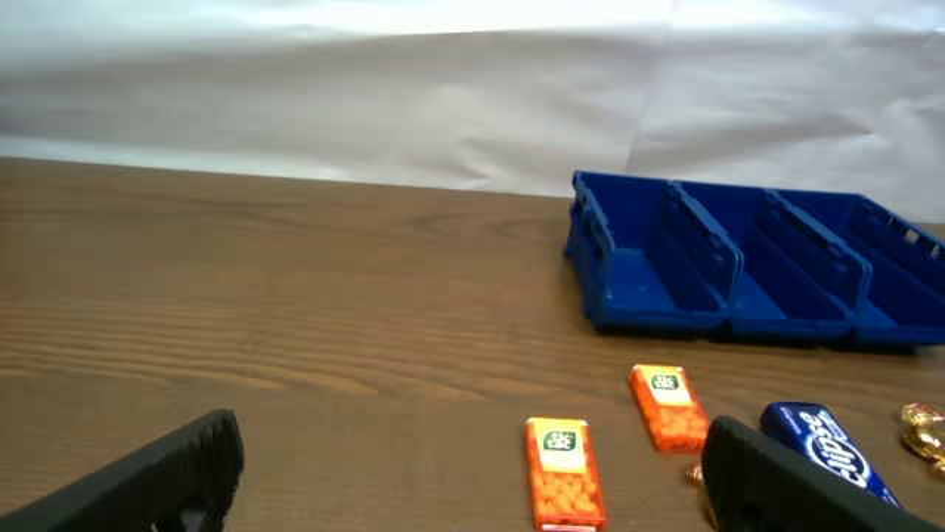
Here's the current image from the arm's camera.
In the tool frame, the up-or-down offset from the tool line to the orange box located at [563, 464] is 147 millimeters down.
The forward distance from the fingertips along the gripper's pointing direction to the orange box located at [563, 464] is 125 millimeters.
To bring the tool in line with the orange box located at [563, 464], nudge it right.
